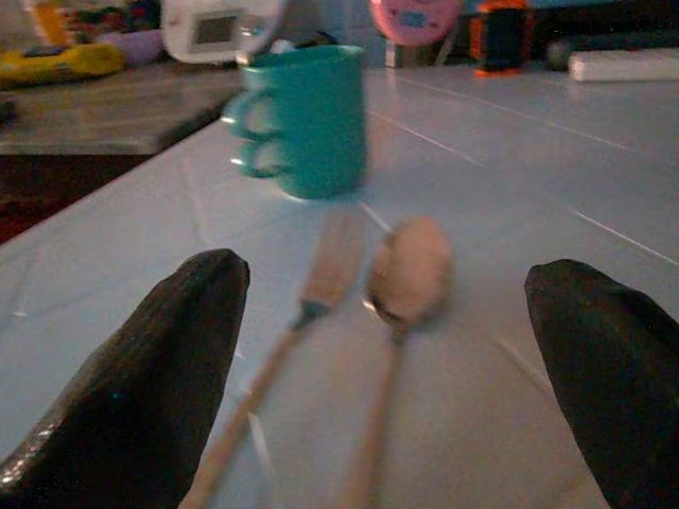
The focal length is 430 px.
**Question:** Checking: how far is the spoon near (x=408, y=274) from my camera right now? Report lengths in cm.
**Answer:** 19.8

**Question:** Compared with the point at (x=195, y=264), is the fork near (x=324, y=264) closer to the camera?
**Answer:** No.

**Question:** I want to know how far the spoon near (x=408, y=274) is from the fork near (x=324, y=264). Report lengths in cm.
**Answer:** 5.7

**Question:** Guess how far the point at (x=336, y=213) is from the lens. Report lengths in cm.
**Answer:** 28.6

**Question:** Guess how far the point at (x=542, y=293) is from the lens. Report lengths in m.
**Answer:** 0.095

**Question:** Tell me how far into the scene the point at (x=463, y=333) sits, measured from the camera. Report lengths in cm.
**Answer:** 18.2

